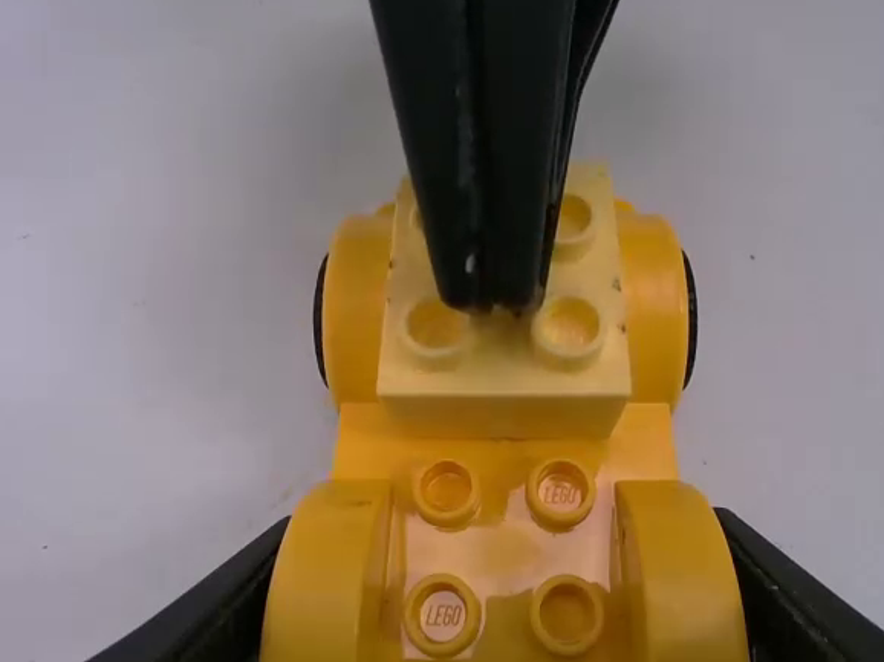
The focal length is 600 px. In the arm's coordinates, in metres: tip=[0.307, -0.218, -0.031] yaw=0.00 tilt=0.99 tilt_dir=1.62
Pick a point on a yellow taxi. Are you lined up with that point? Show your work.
Yellow taxi: at (511, 548)
Where the gripper would land if lowered vertically: (504, 546)
Gap right in the picture ≈ 0.002 m
Gap up in the picture ≈ -0.003 m
Picture right, in the arm's axes = (cos(yaw), sin(yaw)) = (cos(0.00), sin(0.00)) = (1.000, 0.000)
Picture up, in the arm's axes = (-sin(yaw), cos(yaw)) = (0.000, 1.000)
Move = gap right × picture right + gap up × picture up = 0.002 × (1.000, 0.000) + (-0.003) × (0.000, 1.000) = (0.002, -0.003) m
Goal = tip + move = (0.307, -0.218) + (0.002, -0.003) = (0.309, -0.221) m
Length of the move = √(0.002² + (-0.003)²) = 0.004 m
Lined up (within 0.02 m)? 0.004 < 0.02, so yes
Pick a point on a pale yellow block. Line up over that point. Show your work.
Pale yellow block: at (503, 370)
Where the gripper would land if lowered vertically: (504, 546)
Gap right in the picture ≈ 0.003 m
Gap up in the picture ≈ 0.015 m
Picture right, in the arm's axes = (cos(yaw), sin(yaw)) = (cos(0.00), sin(0.00)) = (1.000, 0.000)
Picture up, in the arm's axes = (-sin(yaw), cos(yaw)) = (0.000, 1.000)
Move = gap right × picture right + gap up × picture up = 0.003 × (1.000, 0.000) + 0.015 × (0.000, 1.000) = (0.003, 0.015) m
Goal = tip + move = (0.307, -0.218) + (0.003, 0.015) = (0.310, -0.203) m
Length of the move = √(0.003² + 0.015²) = 0.015 m
Lined up to begin with (within 0.02 m)? 0.015 < 0.02, so yes
